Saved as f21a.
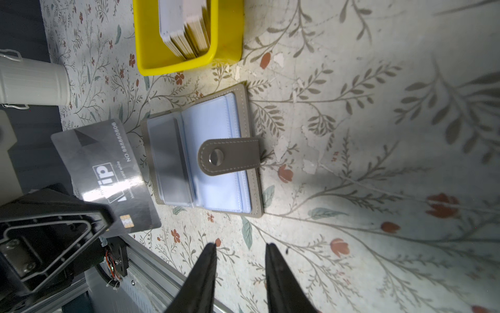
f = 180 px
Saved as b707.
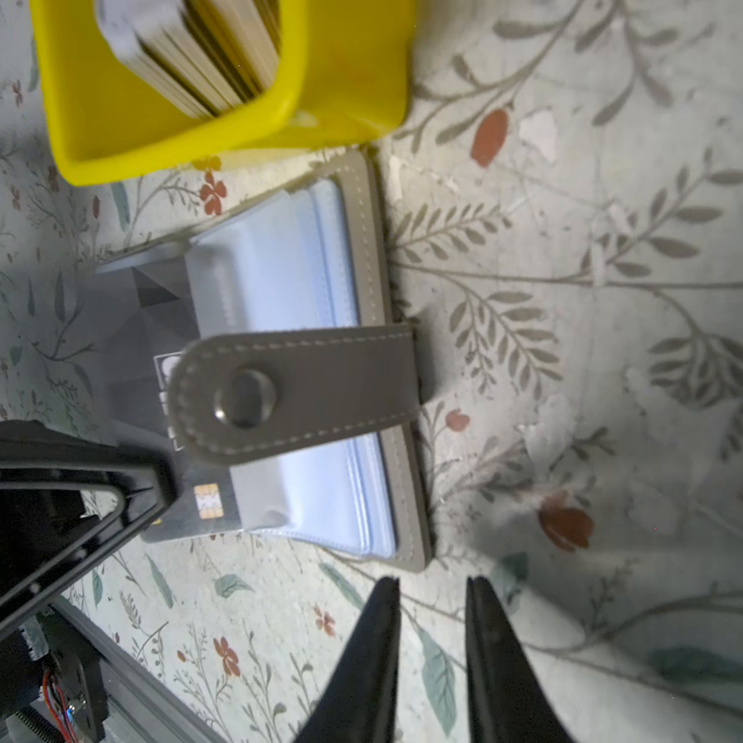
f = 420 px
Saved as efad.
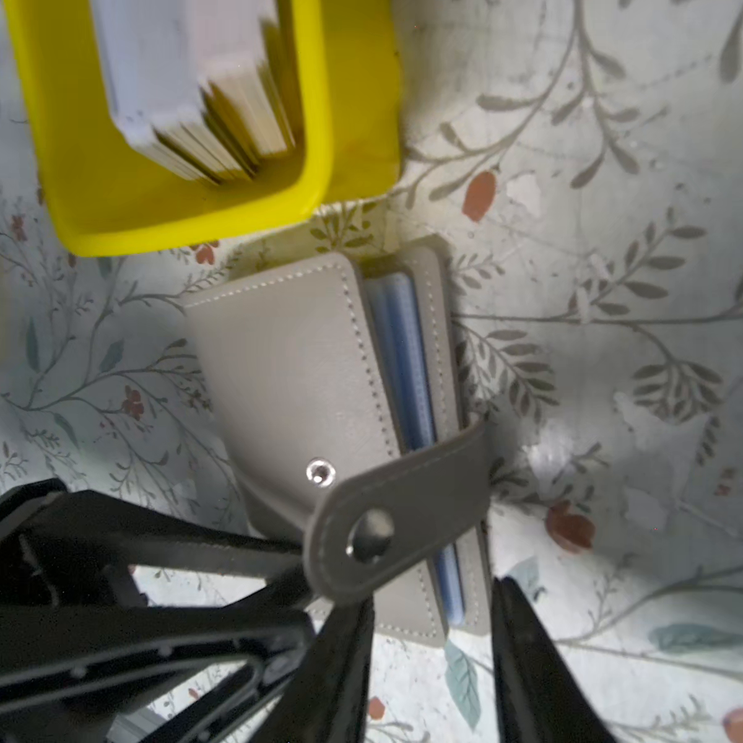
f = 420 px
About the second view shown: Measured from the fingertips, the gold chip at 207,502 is 87 mm away.
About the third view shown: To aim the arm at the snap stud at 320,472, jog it 31 mm left and 9 mm up.
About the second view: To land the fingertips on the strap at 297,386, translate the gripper 23 mm left, 51 mm up and 2 mm forward.
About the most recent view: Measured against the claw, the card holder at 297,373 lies left.
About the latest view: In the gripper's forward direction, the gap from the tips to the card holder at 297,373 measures 37 mm.
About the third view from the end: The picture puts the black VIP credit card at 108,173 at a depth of 130 mm.
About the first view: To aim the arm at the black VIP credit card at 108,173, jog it 97 mm left and 16 mm up.
